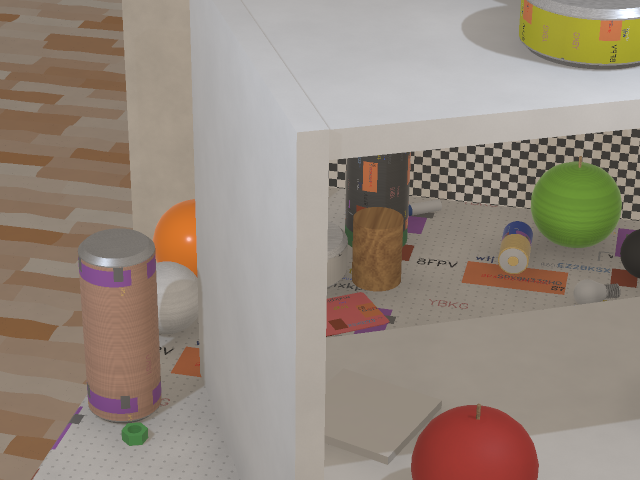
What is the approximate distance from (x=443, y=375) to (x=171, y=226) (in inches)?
10.35

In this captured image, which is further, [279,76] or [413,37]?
[413,37]

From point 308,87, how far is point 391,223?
44.6 cm

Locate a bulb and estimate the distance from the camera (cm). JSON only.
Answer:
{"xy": [594, 291], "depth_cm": 125.4}

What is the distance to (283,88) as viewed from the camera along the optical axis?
0.832m

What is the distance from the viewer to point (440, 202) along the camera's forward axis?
1416 millimetres

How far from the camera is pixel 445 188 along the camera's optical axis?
5.611ft

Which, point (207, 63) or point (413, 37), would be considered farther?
point (207, 63)

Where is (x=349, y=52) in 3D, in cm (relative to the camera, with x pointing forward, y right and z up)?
(88.3, 1.7, 10.6)

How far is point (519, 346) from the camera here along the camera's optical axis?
1.180m

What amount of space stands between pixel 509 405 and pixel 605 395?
0.072m

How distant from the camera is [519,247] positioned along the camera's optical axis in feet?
4.282

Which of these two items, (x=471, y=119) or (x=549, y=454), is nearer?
(x=471, y=119)

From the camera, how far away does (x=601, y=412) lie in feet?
3.614

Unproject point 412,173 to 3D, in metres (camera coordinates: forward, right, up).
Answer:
(1.711, 0.102, 0.073)

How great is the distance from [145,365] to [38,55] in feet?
10.281

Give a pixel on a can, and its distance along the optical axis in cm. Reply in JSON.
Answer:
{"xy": [120, 324], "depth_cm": 107.0}

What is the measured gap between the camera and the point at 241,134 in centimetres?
91.7

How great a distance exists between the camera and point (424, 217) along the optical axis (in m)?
1.409
